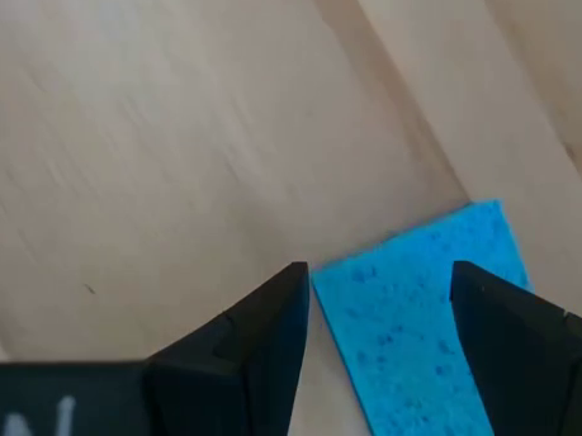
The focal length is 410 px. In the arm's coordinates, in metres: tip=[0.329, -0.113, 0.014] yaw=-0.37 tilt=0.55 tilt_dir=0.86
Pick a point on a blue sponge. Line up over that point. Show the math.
Blue sponge: at (383, 289)
Spot straight below the gripper: (375, 282)
Error right in the picture ≈ 0.003 m
Error up in the picture ≈ -0.001 m
Picture right, in the arm's axes = (cos(yaw), sin(yaw)) = (cos(-0.37), sin(-0.37)) = (0.932, -0.362)
Picture up, in the arm's axes = (-sin(yaw), cos(yaw)) = (0.362, 0.932)
Move = error right · picture right + error up · picture up = 0.003 · (0.932, -0.362) + (-0.001) · (0.362, 0.932) = (0.002, -0.002) m
Goal = tip + move = (0.329, -0.113) + (0.002, -0.002) = (0.331, -0.115) m
Distance to move = √(0.002² + (-0.002)²) = 0.003 m
Lined up before the move (within 0.02 m)? 0.003 < 0.02, so yes
